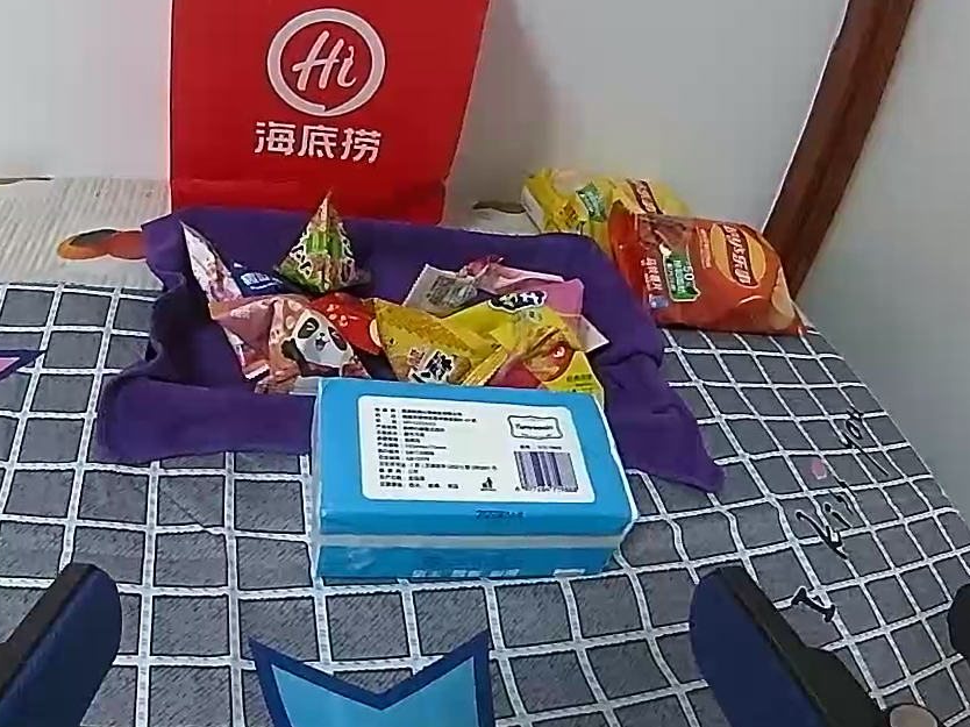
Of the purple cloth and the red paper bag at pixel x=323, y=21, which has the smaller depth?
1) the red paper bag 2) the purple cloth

2) the purple cloth

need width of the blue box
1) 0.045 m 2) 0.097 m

2) 0.097 m

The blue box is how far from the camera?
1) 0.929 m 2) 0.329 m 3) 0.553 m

2) 0.329 m

